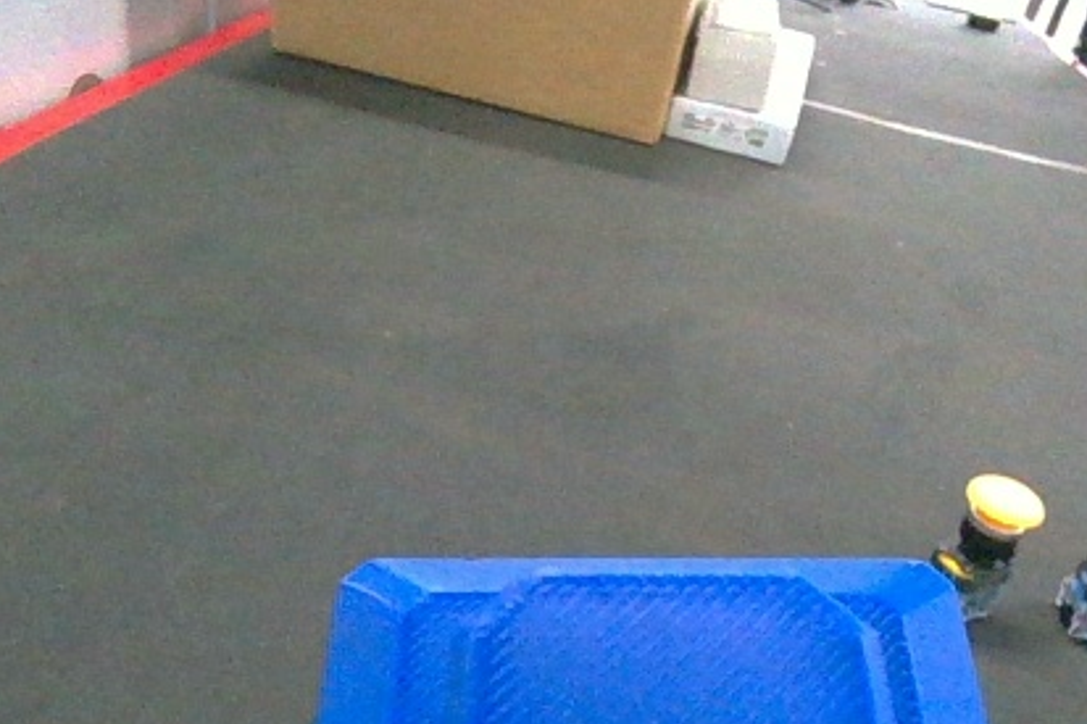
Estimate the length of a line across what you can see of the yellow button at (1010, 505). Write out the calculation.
Real span ≈ 3.9 cm
Edge pixels: (967, 505), (1043, 505)
Span in pixels = 1043 - 967 = 76 px
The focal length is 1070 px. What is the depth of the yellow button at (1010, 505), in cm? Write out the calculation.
Distance = focal length * real span / span in pixels = 1070 * 3.9 / 76 = 54.9 cm
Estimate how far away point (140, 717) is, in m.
0.44
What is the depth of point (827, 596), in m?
0.07
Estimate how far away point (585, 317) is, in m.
0.81
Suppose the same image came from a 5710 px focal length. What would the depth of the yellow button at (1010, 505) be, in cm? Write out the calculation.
Distance = focal length * real span / span in pixels = 5710 * 3.9 / 76 = 293.0 cm
